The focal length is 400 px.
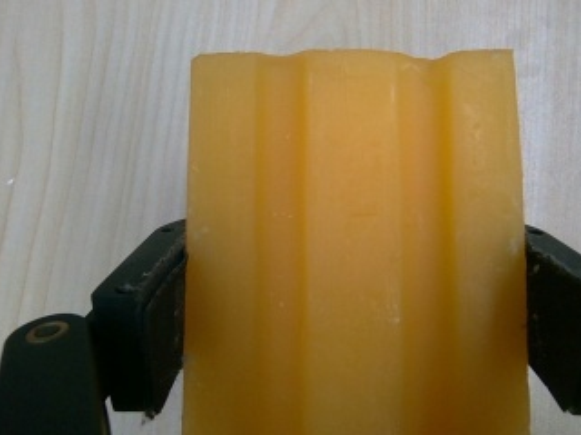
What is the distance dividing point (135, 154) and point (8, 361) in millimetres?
131

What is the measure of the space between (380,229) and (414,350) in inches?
0.95

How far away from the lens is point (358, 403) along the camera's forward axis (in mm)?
72

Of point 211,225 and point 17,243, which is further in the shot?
point 17,243

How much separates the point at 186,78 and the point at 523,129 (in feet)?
0.492

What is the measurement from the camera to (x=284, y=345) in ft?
0.247

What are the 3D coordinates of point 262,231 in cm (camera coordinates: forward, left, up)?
(7.8, 0.5, -0.3)

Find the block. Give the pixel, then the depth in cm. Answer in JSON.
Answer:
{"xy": [358, 245], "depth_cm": 7.5}

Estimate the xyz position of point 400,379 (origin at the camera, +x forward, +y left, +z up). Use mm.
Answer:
(73, -21, -31)

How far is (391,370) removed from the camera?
2.86 inches

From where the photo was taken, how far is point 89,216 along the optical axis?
0.581ft

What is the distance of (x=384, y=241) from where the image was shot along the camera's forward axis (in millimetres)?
75

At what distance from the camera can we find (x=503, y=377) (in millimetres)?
73

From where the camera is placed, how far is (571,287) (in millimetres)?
67

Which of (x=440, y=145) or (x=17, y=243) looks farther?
(x=17, y=243)

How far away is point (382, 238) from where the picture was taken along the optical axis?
7.5 cm

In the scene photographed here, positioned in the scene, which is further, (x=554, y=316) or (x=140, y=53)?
(x=140, y=53)
